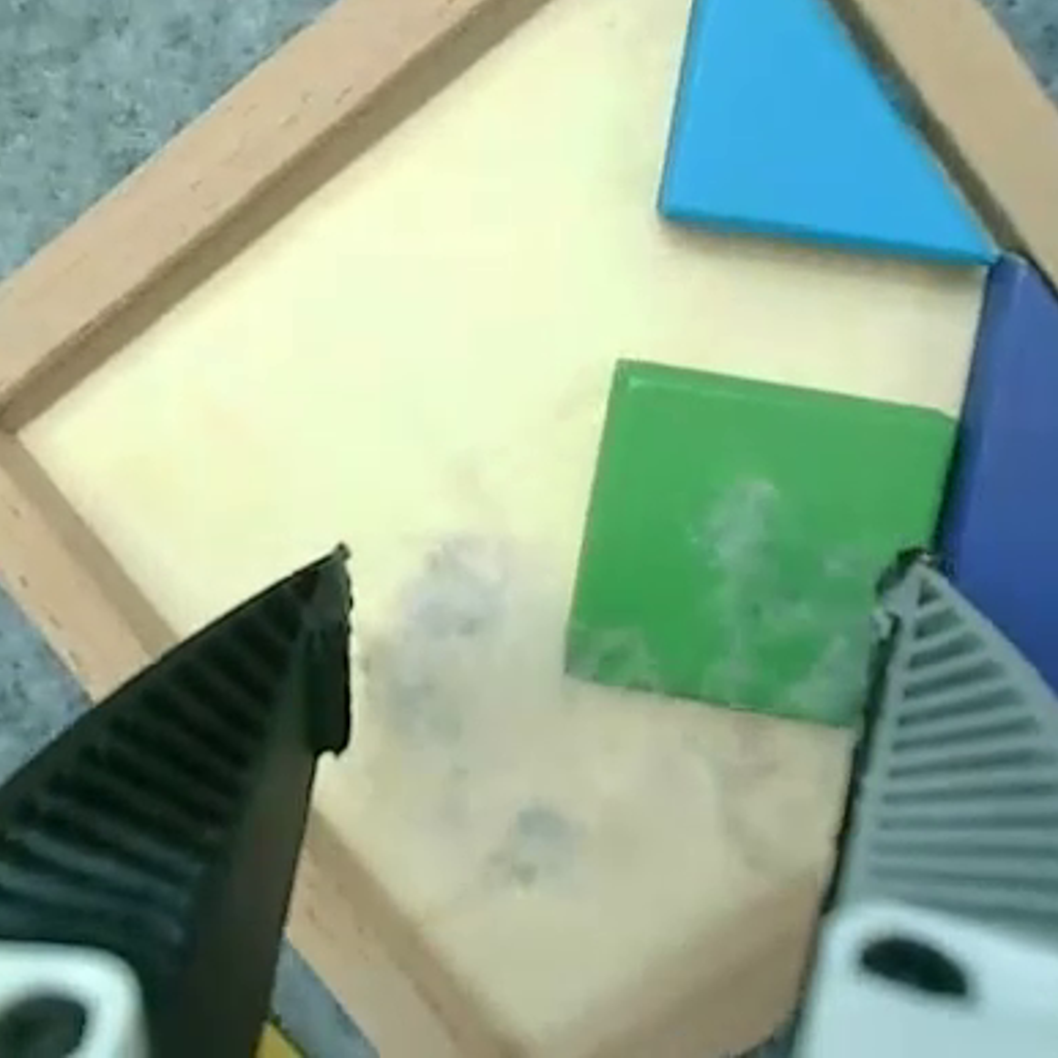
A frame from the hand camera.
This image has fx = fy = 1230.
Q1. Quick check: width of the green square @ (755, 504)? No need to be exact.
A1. About 3 cm, judging by the image.

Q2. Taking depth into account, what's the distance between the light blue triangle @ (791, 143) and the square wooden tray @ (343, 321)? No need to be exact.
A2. 5 cm

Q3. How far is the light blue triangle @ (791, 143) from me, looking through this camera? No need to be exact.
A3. Looks like 12 cm.

